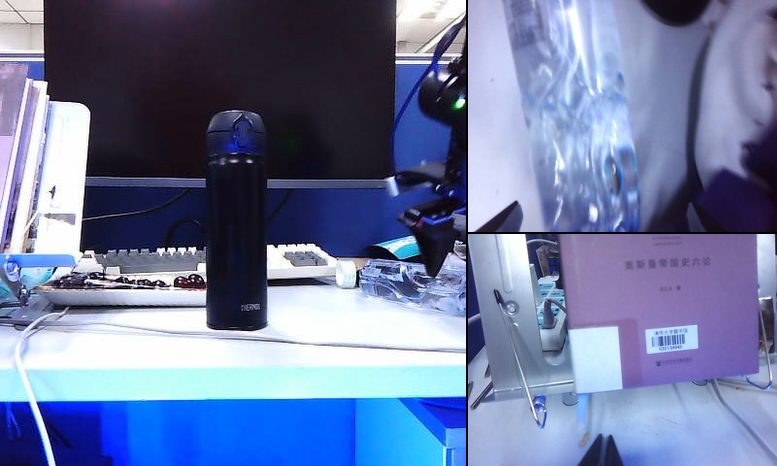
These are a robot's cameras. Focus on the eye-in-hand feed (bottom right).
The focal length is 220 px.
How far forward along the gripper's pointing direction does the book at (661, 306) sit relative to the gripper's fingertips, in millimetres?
87
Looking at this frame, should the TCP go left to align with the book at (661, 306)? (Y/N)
N
